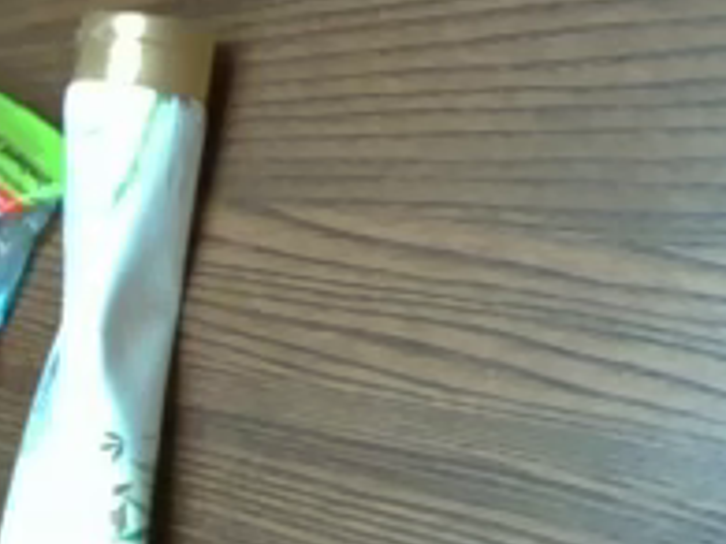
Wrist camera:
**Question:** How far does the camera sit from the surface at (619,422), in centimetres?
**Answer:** ~35.8 centimetres

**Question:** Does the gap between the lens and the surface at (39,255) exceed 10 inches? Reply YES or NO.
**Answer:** YES

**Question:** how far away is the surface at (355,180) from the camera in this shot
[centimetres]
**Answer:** ~40.8 centimetres

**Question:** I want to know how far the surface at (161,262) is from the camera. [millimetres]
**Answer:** ~419 millimetres

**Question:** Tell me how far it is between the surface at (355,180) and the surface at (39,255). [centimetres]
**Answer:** ~13.7 centimetres

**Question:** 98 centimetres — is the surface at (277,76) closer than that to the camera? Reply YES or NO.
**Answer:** YES

